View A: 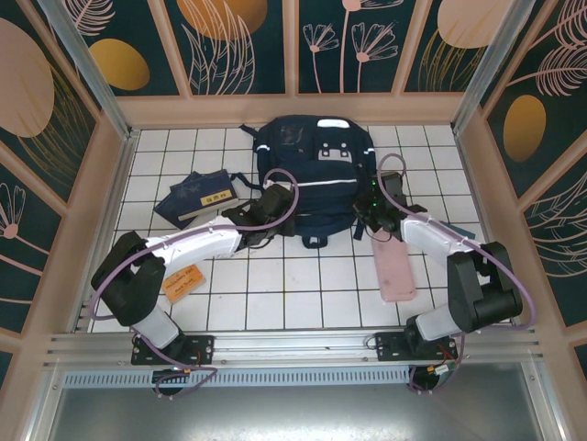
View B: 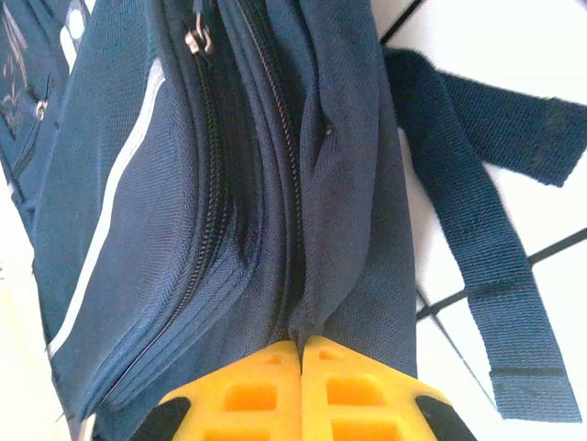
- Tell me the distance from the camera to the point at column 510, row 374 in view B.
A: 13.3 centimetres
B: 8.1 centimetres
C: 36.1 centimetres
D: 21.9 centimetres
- A: 13.3 centimetres
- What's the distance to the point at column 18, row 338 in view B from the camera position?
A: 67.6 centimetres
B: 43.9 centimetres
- A: 67.6 centimetres
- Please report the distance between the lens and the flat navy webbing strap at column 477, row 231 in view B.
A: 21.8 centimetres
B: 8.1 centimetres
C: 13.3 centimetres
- C: 13.3 centimetres
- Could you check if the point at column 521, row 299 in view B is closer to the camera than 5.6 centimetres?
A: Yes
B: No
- B: No
